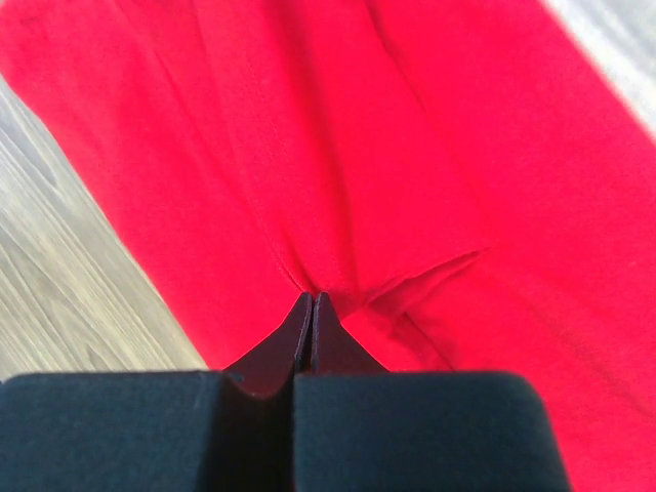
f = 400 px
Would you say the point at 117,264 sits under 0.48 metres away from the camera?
Yes.
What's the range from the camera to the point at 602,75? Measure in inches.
Approximately 5.6 inches.
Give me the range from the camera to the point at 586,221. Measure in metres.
Approximately 0.148 metres.
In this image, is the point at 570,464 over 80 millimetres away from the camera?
Yes.
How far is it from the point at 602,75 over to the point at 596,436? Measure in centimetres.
Approximately 14.0 centimetres.
